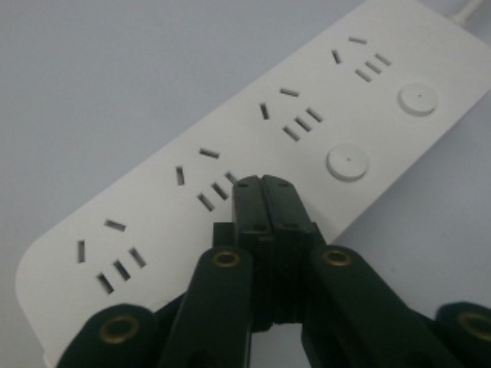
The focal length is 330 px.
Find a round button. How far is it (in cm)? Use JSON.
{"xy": [347, 157], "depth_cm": 12.1}
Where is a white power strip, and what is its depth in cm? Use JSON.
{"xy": [338, 118], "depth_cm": 12.9}
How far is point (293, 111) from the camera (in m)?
0.131
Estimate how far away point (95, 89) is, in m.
0.178
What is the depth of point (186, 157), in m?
0.124
